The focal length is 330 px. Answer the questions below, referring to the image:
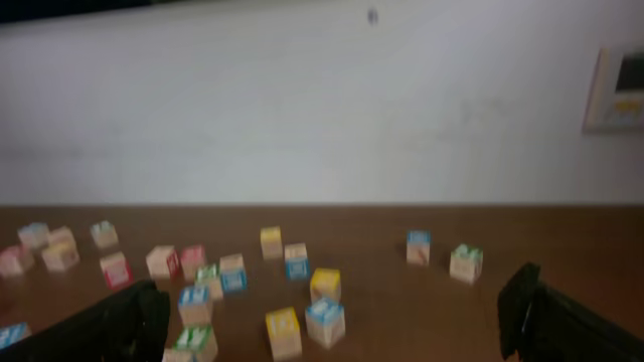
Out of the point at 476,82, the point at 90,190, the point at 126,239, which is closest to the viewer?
the point at 476,82

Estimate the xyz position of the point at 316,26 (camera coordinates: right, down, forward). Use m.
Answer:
(-0.005, -0.264, 0.560)

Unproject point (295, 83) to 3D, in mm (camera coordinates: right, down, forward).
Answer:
(-44, -176, 600)

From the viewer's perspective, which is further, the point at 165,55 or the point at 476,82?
the point at 165,55

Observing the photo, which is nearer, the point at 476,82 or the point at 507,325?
the point at 507,325

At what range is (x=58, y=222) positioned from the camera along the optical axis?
26.79 inches

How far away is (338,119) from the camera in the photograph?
0.61 metres

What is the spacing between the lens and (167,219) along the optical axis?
65.6cm

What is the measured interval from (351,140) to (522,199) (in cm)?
33.9

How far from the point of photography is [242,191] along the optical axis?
696mm

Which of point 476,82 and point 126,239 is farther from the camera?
point 126,239

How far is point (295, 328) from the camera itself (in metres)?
0.32

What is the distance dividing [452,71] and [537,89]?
0.466ft

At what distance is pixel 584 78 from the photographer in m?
0.52

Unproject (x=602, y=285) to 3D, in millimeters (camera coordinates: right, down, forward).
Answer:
(342, 127, 390)

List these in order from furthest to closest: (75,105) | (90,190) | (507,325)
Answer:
(90,190)
(75,105)
(507,325)

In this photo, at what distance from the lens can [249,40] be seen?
1.922 feet

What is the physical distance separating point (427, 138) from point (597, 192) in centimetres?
31.7

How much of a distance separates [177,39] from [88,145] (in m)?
0.33

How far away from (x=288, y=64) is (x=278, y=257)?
0.34m

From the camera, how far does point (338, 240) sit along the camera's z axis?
0.53 metres

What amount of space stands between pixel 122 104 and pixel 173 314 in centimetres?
47.5

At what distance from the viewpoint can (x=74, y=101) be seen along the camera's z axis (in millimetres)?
682
